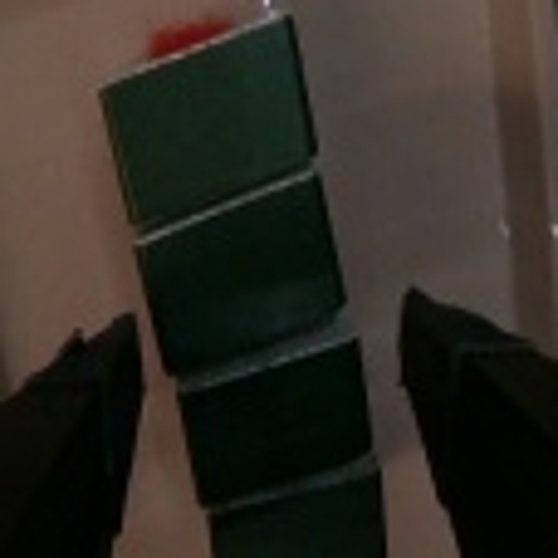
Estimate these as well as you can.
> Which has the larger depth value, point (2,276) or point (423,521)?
Point (423,521)
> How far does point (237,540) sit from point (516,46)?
Approximately 0.112 m
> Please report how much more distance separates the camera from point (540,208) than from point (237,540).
Approximately 0.030 m
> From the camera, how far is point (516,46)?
Approximately 0.192 m
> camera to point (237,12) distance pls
Approximately 0.182 m
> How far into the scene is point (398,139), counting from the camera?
Approximately 0.196 m
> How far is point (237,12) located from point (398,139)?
Approximately 0.048 m
